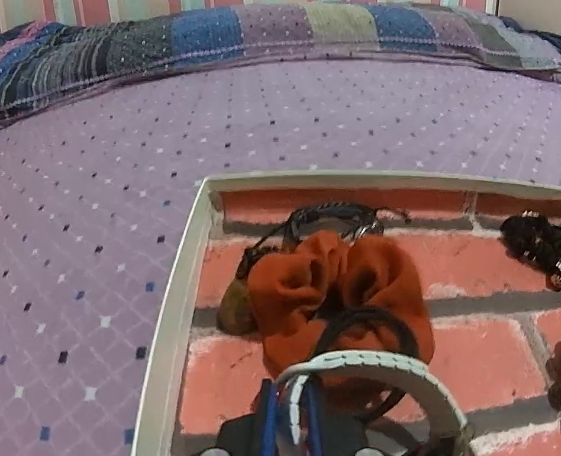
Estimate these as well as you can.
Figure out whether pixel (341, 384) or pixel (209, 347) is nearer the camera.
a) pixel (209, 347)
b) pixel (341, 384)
b
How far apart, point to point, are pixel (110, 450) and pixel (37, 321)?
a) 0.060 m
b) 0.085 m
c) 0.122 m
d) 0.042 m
c
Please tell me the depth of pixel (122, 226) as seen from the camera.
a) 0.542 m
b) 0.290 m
b
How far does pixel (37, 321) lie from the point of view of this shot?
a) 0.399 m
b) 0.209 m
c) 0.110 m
b
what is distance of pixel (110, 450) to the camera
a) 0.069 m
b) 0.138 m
b
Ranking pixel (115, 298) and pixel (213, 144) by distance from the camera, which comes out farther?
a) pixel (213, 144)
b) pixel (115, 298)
a
